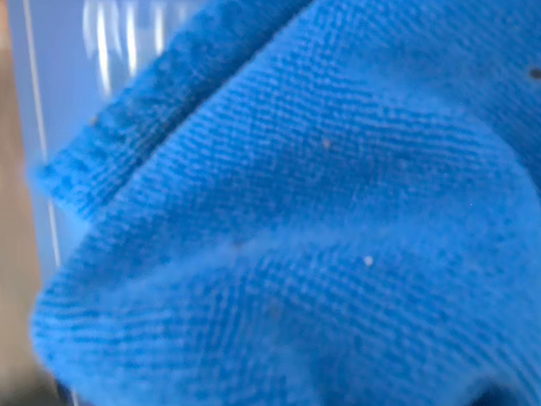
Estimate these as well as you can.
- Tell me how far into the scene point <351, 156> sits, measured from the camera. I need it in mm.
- 73 mm
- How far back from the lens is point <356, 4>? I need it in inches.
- 2.7 in
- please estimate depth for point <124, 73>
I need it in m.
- 0.111 m
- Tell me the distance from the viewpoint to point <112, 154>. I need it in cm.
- 9.5 cm
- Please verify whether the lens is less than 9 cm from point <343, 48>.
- yep
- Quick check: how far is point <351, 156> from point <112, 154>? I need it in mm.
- 51 mm
